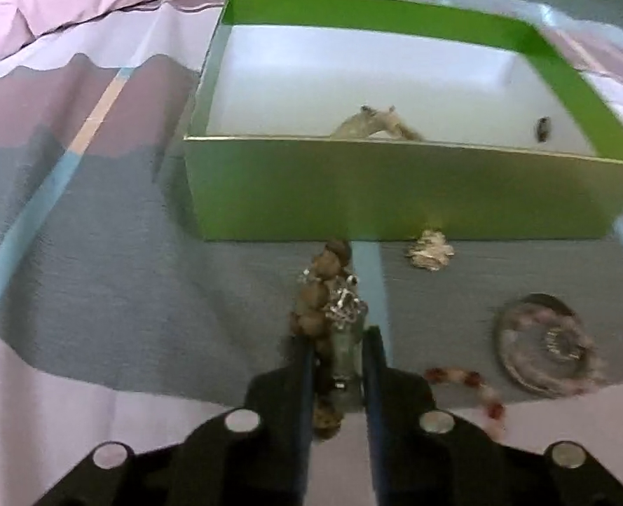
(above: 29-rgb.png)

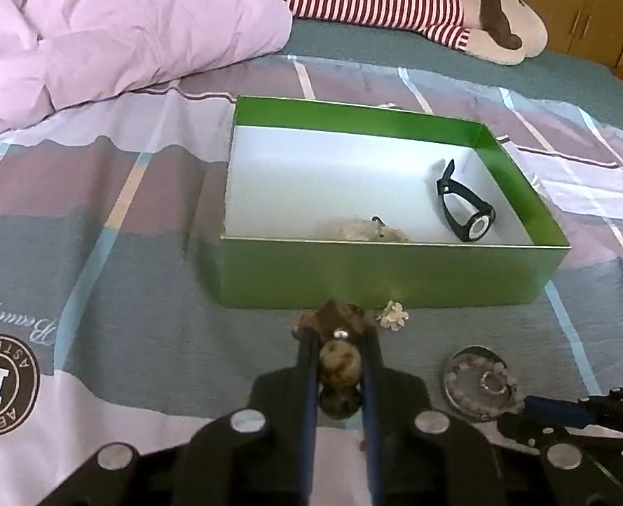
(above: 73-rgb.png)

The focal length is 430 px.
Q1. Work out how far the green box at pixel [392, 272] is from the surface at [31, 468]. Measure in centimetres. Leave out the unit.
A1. 27.6

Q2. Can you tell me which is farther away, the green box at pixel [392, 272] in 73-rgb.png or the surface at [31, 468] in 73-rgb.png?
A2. green box at pixel [392, 272] in 73-rgb.png

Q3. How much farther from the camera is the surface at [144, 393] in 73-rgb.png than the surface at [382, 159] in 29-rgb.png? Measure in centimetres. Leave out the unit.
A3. 6.0

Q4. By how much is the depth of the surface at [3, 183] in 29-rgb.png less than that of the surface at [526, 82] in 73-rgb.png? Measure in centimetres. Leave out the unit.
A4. 60.7

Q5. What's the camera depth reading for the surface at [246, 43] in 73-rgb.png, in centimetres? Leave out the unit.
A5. 60.9

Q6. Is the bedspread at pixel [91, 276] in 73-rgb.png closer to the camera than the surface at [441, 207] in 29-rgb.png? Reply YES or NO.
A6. NO

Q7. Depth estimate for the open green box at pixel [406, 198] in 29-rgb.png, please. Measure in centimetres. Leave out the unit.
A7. 21.3

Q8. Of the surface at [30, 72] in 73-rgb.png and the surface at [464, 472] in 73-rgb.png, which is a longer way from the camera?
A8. surface at [30, 72] in 73-rgb.png

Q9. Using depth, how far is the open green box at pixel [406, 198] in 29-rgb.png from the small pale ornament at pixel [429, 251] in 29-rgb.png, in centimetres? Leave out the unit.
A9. 3.5

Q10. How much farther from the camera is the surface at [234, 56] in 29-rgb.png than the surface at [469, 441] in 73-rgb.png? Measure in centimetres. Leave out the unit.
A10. 25.5

